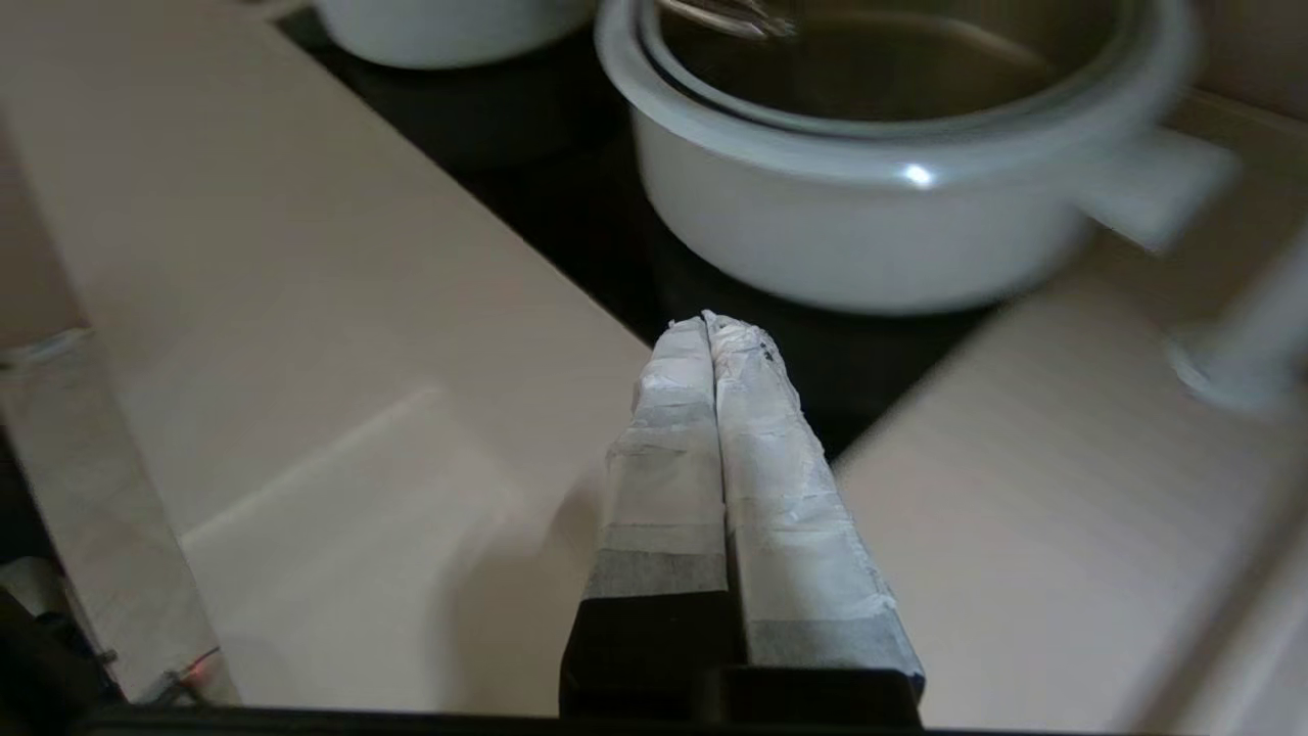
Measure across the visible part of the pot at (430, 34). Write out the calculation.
Physical span: about 22.7 cm
Endpoints: (331, 34), (565, 34)
Apparent span = 565 - 331 = 234 px
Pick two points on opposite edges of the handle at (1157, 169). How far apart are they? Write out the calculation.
Physical span: about 6.0 cm
Endpoints: (1107, 226), (1187, 137)
Apparent span = sqrt((1187 - 1107)^2 + (226 - 137)^2) = 120 px
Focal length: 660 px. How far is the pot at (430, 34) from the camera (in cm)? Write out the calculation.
Distance = focal length * physical span / apparent span = 660 * 22.7 / 234 = 64.0 cm
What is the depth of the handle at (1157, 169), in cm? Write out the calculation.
Distance = focal length * physical span / apparent span = 660 * 6.0 / 120 = 33.0 cm
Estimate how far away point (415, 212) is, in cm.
50.6
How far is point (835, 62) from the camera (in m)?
0.522
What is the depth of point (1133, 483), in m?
0.328
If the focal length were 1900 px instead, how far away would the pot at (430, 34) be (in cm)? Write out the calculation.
Distance = focal length * physical span / apparent span = 1900 * 22.7 / 234 = 184.3 cm
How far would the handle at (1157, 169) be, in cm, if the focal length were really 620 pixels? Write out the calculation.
Distance = focal length * physical span / apparent span = 620 * 6.0 / 120 = 31.0 cm
